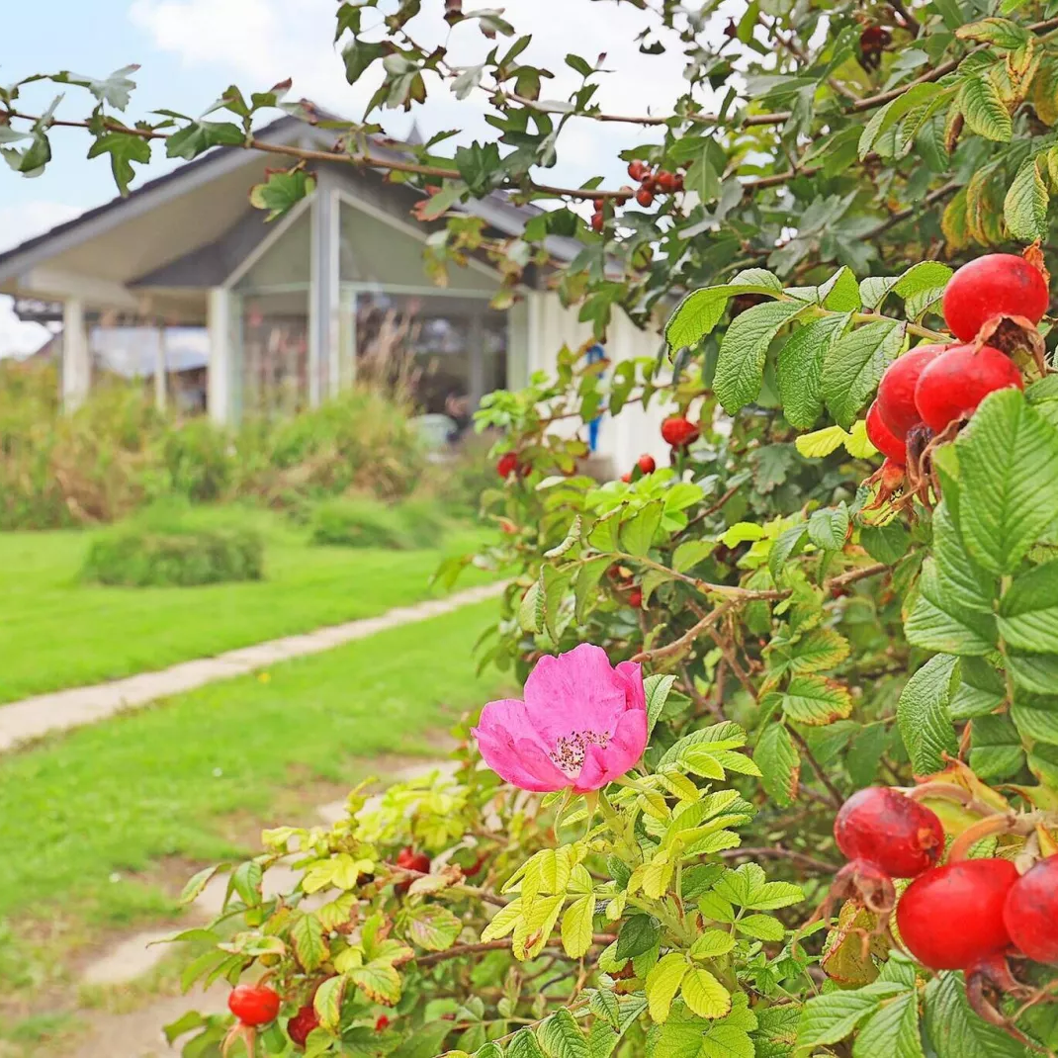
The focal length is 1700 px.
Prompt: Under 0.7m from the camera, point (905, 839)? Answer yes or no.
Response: yes

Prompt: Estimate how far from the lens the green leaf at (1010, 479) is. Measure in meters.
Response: Maybe 0.368m.

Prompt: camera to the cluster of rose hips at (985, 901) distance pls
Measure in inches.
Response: I'd estimate 14.5in.

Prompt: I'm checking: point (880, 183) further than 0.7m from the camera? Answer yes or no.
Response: no

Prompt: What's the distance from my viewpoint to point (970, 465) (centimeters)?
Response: 36.8cm from the camera.

